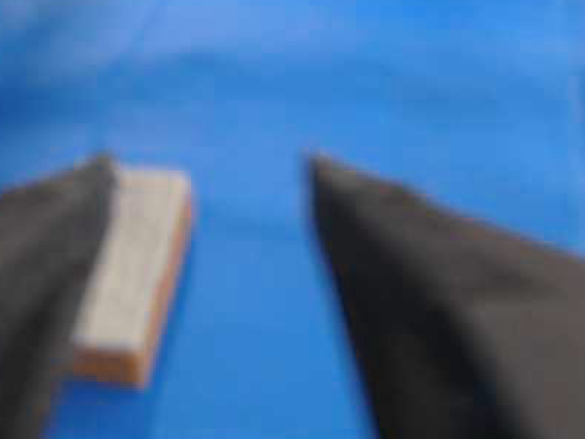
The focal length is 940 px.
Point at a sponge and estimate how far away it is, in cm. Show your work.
Pixel: (134, 270)
Edges: (105, 385), (160, 168)
Size in the image = √((160 - 105)² + (385 - 168)²) = 224 px
True size ≈ 11.3 cm
Distance = focal length × true size / size in the image = 940 × 11.3 / 224 = 47.4 cm
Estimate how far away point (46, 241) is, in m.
0.125
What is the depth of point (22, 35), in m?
0.625
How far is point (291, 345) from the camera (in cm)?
44.1
